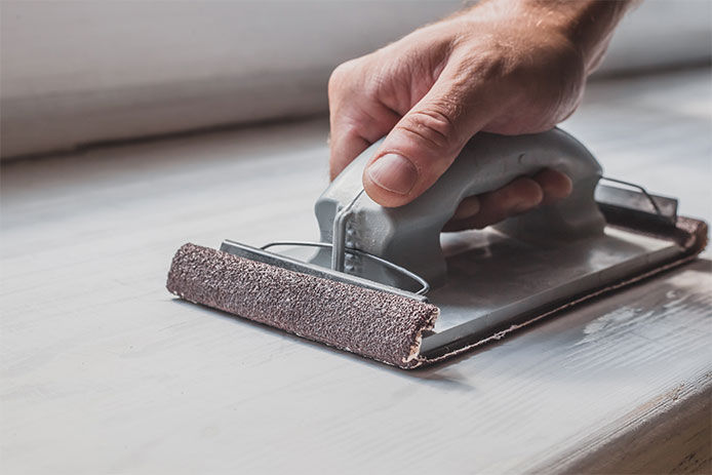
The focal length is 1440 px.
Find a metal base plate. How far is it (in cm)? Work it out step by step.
Position in the image: (527, 278)
Edges: (433, 303), (673, 243)
Size in pixels = √((673 - 433)² + (303 - 243)²) = 247 px
Actual size ≈ 9.1 cm
Distance from the camera = focal length · actual size / size in pixels = 1440 · 9.1 / 247 = 53.1 cm
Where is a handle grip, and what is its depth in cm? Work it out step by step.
Position in the image: (450, 189)
Edges: (321, 234), (600, 170)
Size in pixels = √((600 - 321)² + (234 - 170)²) = 286 px
Actual size ≈ 10.4 cm
Distance from the camera = focal length · actual size / size in pixels = 1440 · 10.4 / 286 = 52.4 cm
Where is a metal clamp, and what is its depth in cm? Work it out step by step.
Position in the image: (355, 251)
Edges: (267, 243), (429, 284)
Size in pixels = √((429 - 267)² + (284 - 243)²) = 167 px
Actual size ≈ 5.6 cm
Distance from the camera = focal length · actual size / size in pixels = 1440 · 5.6 / 167 = 48.3 cm
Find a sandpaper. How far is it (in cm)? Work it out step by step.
Position in the image: (305, 304)
Edges: (171, 267), (420, 337)
Size in pixels = √((420 - 171)² + (337 - 267)²) = 259 px
Actual size ≈ 8.5 cm
Distance from the camera = focal length · actual size / size in pixels = 1440 · 8.5 / 259 = 47.3 cm
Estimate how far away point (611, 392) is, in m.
0.447
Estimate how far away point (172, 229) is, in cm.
60.5
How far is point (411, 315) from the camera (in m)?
0.453
